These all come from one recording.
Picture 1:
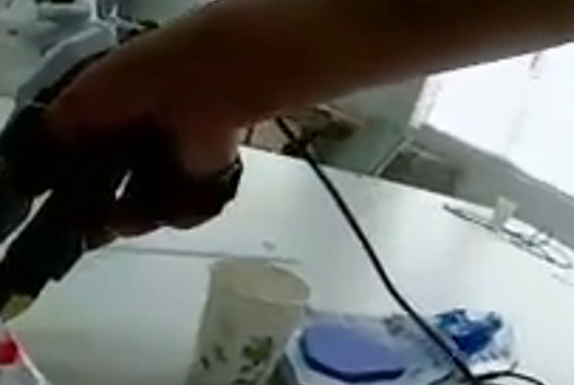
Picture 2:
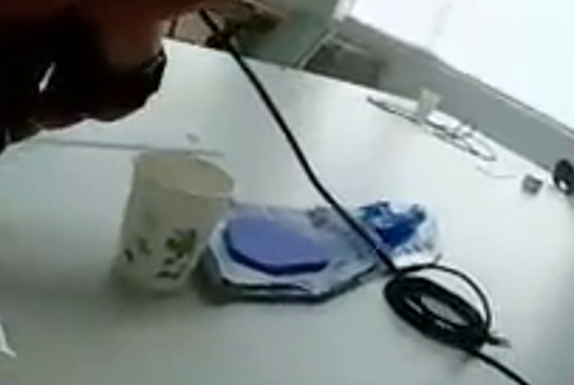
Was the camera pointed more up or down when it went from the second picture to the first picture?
Up.
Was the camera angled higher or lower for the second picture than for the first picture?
Lower.
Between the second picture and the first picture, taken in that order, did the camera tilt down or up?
Up.
